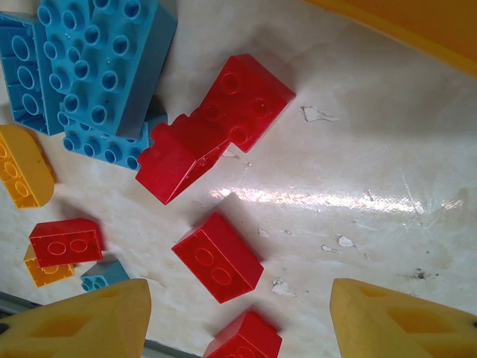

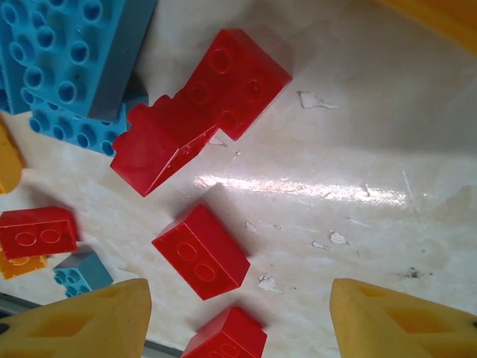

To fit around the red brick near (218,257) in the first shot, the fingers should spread five centimetres.
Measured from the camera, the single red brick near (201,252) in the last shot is sixteen centimetres away.
